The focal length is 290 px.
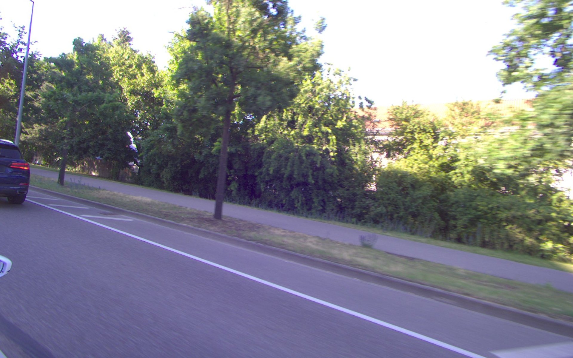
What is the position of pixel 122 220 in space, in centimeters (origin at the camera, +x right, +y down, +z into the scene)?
(-465, 90, 830)

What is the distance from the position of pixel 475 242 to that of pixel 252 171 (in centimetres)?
1200

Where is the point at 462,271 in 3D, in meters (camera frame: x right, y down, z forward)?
(4.12, 1.92, 6.94)

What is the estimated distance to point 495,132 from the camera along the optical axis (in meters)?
6.34

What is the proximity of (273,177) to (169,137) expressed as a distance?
672 cm

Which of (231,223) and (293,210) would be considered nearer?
(231,223)

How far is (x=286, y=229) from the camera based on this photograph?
32.4ft

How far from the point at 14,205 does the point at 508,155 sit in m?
12.3

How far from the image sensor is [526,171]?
6.47 meters

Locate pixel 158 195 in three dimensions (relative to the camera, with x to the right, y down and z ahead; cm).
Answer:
(-671, 42, 1523)

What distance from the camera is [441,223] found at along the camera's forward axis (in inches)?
533

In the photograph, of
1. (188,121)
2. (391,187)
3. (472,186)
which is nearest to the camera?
(188,121)

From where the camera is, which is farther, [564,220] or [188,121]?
[564,220]

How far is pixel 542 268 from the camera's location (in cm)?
868

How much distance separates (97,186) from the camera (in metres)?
15.9

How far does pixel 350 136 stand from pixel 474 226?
26.4 ft

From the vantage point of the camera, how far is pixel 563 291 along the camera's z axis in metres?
6.36

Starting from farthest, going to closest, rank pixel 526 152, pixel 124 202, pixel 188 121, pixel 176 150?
pixel 176 150 > pixel 124 202 > pixel 188 121 > pixel 526 152

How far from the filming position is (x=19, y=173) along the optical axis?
6.95 m

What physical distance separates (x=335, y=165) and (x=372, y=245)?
8827 mm

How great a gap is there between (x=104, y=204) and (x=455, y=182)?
608 inches

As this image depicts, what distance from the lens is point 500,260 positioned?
913 cm

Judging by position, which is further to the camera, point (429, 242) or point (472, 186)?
point (472, 186)
